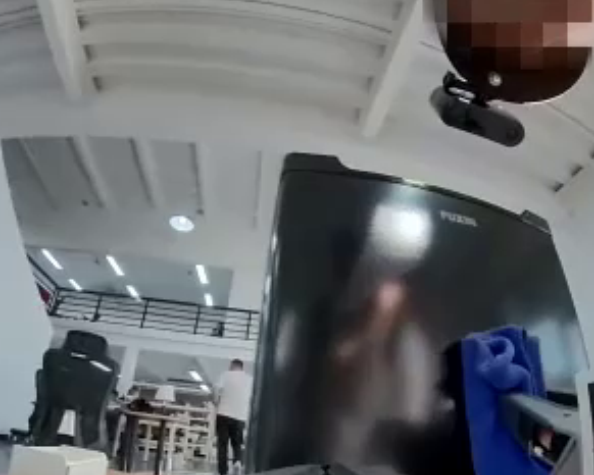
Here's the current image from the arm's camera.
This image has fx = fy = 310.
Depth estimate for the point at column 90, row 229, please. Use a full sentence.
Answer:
From the viewpoint of this photo, the point at column 90, row 229 is 4.620 metres away.
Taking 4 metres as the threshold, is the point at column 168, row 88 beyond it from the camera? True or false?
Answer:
False
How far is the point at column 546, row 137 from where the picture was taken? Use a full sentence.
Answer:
Along the camera's viewing axis, the point at column 546, row 137 is 2.039 metres out.
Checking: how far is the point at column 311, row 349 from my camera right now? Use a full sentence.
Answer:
The distance from the camera to the point at column 311, row 349 is 0.240 metres.
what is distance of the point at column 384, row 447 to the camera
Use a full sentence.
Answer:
The distance between the lens and the point at column 384, row 447 is 0.196 metres.
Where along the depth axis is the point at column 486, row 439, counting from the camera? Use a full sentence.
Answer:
From the lens, the point at column 486, row 439 is about 0.188 metres away.
